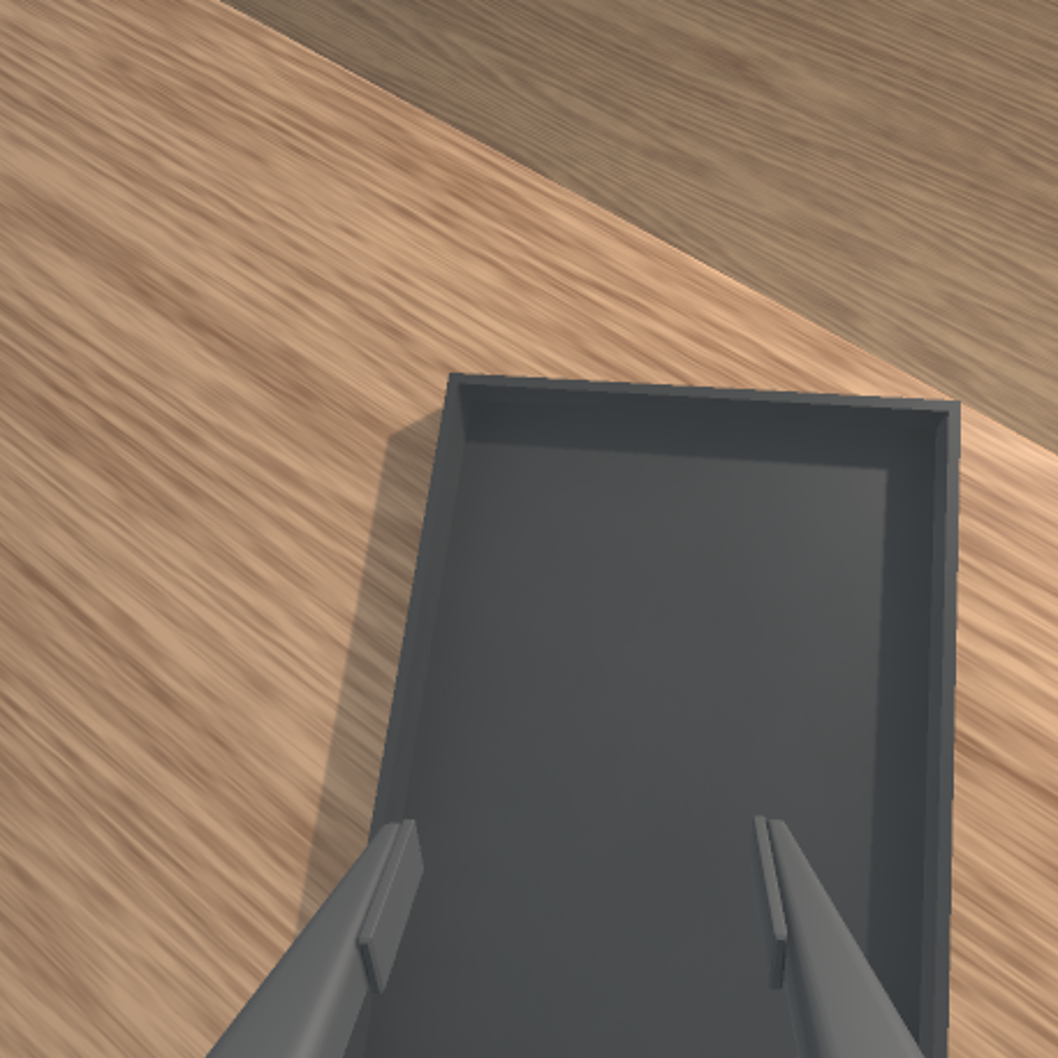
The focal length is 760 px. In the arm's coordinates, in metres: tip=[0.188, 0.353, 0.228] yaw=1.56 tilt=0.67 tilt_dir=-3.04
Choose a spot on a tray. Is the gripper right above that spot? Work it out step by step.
Tray: pixel (644, 732)
Spot straight below the gripper: (663, 777)
Offset right in the image ~ -0.006 m
Offset up in the image ~ 0.016 m
Image right, in the arm's axes = (cos(yaw), sin(yaw)) = (cos(1.56), sin(1.56)) = (0.011, 1.000)
Image up, in the arm's axes = (-sin(yaw), cos(yaw)) = (-1.000, 0.011)
Move = offset right * image right + offset up * image up = -0.006 * (0.011, 1.000) + 0.016 * (-1.000, 0.011) = (-0.016, -0.006) m
Target = tip + move = (0.188, 0.353) + (-0.016, -0.006) = (0.172, 0.347) m
Distance to move = sqrt((-0.016)**2 + (-0.006)**2) = 0.017 m
Lined up (within 0.02 m)? 0.017 < 0.02, so yes
